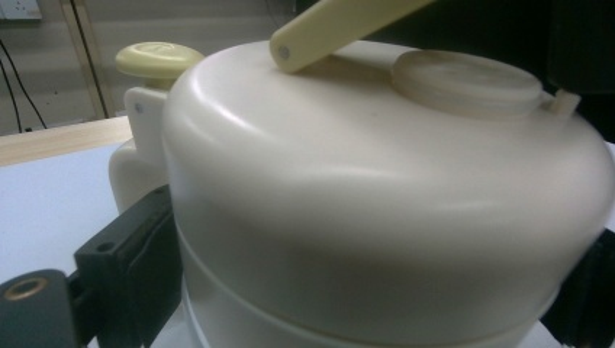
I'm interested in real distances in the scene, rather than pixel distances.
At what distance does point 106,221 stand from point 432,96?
188 mm

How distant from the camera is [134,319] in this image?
0.203ft

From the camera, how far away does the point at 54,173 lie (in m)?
0.21

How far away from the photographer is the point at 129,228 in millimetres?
64

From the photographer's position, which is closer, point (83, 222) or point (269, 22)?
point (83, 222)

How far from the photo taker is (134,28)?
1.14 meters

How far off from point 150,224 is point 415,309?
0.05 meters

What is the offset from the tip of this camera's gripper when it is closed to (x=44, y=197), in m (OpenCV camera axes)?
(-0.170, 0.008, 0.077)

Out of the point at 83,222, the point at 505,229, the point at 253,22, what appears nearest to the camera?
the point at 505,229

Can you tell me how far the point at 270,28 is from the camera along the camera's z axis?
4.750 feet

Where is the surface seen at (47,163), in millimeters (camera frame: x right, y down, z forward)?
(-182, -7, 219)

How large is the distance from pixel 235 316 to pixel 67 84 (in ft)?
4.53

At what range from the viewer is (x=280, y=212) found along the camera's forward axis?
42mm

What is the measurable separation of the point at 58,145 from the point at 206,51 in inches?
46.28

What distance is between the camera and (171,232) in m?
0.07

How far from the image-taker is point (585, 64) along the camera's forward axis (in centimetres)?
4.1

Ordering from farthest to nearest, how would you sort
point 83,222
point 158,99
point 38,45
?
point 38,45, point 83,222, point 158,99

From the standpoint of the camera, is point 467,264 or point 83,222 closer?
point 467,264

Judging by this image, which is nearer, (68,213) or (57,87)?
(68,213)

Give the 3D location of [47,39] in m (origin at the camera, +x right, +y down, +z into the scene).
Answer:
(-0.840, -0.433, 1.010)

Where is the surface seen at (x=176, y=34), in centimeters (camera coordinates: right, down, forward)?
(-51.3, -55.1, 123.2)

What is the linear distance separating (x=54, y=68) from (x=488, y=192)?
139.0 centimetres

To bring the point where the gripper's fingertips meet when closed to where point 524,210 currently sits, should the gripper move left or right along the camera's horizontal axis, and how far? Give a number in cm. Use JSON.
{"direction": "right", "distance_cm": 1.8}

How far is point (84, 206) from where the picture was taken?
186mm

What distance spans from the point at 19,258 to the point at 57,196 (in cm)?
4.9

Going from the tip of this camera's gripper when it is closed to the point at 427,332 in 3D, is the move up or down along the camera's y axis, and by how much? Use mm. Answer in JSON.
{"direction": "down", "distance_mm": 17}

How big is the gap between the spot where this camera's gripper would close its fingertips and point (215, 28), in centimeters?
139.3
